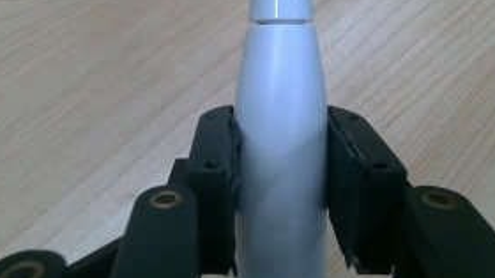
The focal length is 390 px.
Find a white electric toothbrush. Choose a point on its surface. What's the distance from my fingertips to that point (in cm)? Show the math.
Where the fingertips would meet: pixel (271, 142), depth ≈ 11.4 cm
White electric toothbrush: pixel (281, 98), depth ≈ 8.8 cm
Ahead = object depth - fingertip depth = 8.8 - 11.4 = -2.6 cm
Right of the fingertips ≈ 0.0 cm
Down from the fingertips ≈ -1.2 cm
Straight-line distance = sqrt(ahead^2 + right^2 + down^2) = sqrt((-2.6)^2 + 0.0^2 + (-1.2)^2) = 2.9 cm
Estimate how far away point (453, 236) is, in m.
0.061
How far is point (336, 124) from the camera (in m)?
0.094
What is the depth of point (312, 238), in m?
0.093
